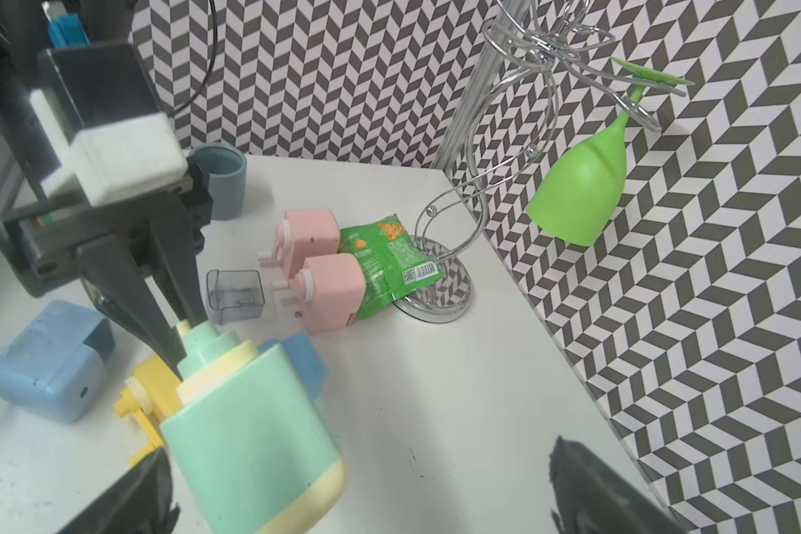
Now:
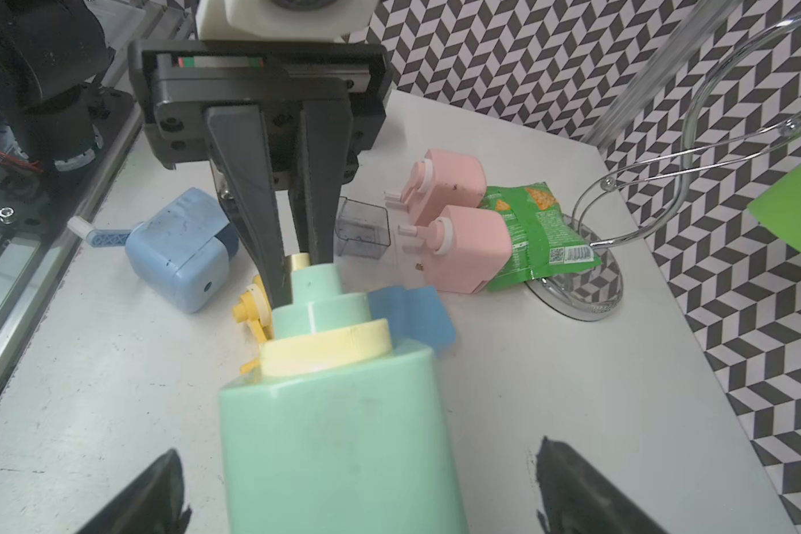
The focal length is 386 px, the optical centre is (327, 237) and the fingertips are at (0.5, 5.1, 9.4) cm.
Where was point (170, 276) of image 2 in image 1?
[40, 394]
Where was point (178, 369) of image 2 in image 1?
[64, 481]
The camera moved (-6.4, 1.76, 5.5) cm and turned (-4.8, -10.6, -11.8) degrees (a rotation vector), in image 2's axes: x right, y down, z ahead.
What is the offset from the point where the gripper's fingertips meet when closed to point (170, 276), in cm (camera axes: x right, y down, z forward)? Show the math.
Match in image 1: (40, 394)
Lens distortion: small
Without the rotation = (40, 394) rotated by (4.8, 10.6, 11.8) degrees = (124, 296)
Parallax in x = 124 - 170 = -46 px
Pixels from centre = 124 - 327 = -203 px
Depth = (focal length * move right - pixels from centre * move ahead) / parallax = (386 * (-6.4) - (-203) * 5.5) / (-46) = (-2470.4 - (-1116.5)) / (-46) = -1353.9 / (-46) = 29.4 cm
Right of the camera ~ -12.0 cm
Down from the camera ~ 2.8 cm
From the fingertips = (right, down, depth) - fingertips = (-12.0, 2.8, 29.4) - (0.5, 5.1, 9.4) = (-12.5, -2.3, 20.0) cm
Is that point where the fingertips would close? no
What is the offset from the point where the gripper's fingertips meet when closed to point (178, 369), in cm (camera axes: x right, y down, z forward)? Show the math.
Match in image 1: (64, 481)
Lens distortion: small
Without the rotation = (64, 481) rotated by (4.8, 10.6, 11.8) degrees = (132, 373)
Parallax in x = 132 - 178 = -46 px
Pixels from centre = 132 - 327 = -195 px
Depth = (focal length * move right - pixels from centre * move ahead) / parallax = (386 * (-6.4) - (-195) * 5.5) / (-46) = (-2470.4 - (-1072.5)) / (-46) = -1397.9 / (-46) = 30.4 cm
Right of the camera ~ -11.9 cm
Down from the camera ~ 9.7 cm
From the fingertips = (right, down, depth) - fingertips = (-11.9, 9.7, 30.4) - (0.5, 5.1, 9.4) = (-12.4, 4.6, 21.0) cm
Is that point where the fingertips would close? no
